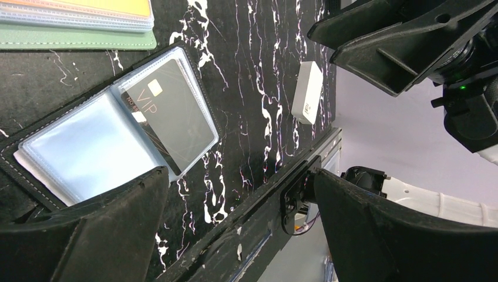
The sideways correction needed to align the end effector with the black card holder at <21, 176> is 5 in to the left.
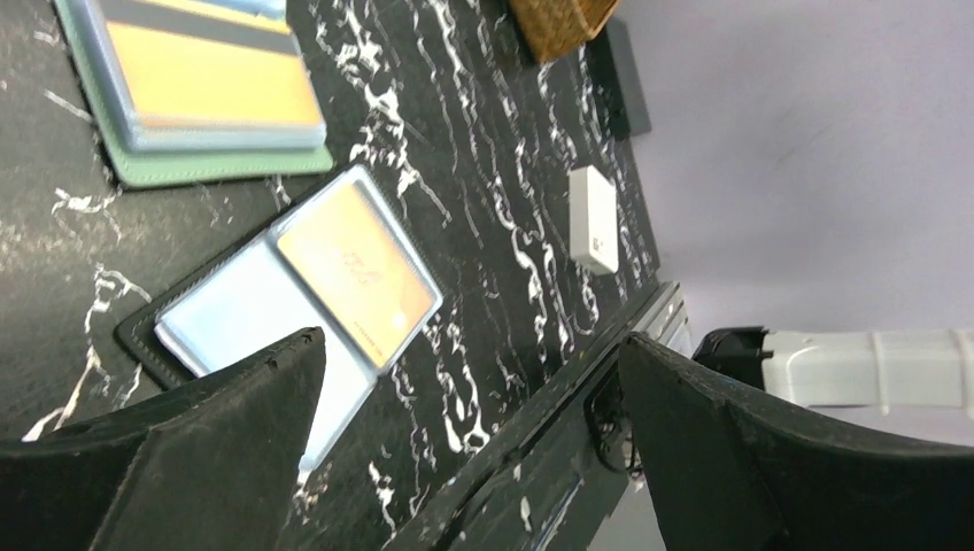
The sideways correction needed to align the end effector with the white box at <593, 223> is 5 in to the right.
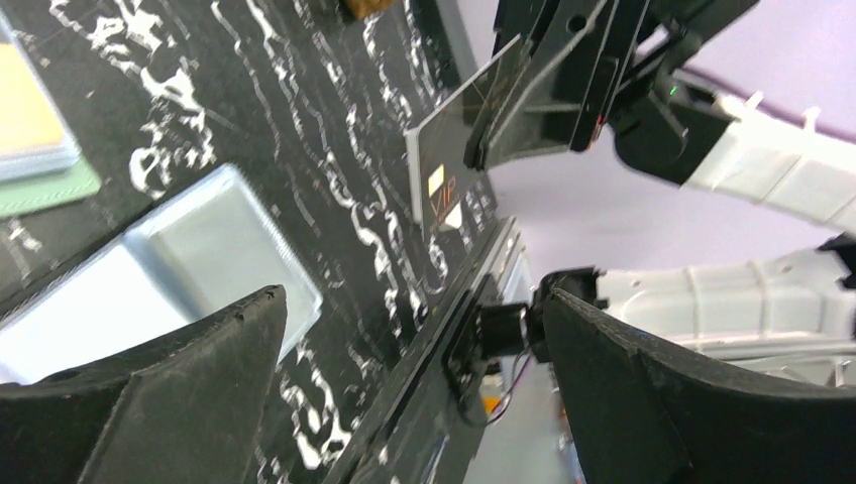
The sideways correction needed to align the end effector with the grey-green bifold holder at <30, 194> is 6 in to the left.
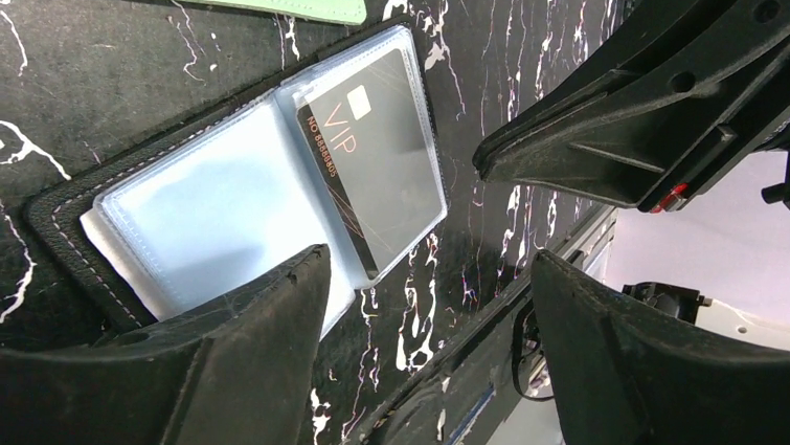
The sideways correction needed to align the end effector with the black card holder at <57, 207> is 4 in to the left.
